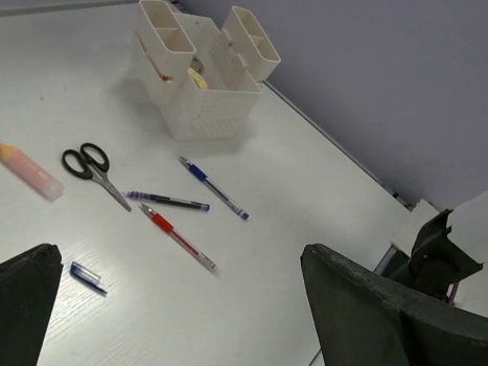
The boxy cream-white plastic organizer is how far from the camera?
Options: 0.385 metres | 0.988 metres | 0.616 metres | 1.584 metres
0.616 metres
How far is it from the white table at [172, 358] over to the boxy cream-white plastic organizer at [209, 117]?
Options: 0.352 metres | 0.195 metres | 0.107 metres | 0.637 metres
0.352 metres
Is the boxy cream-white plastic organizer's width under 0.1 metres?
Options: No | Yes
No
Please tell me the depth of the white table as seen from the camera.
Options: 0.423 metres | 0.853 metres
0.423 metres
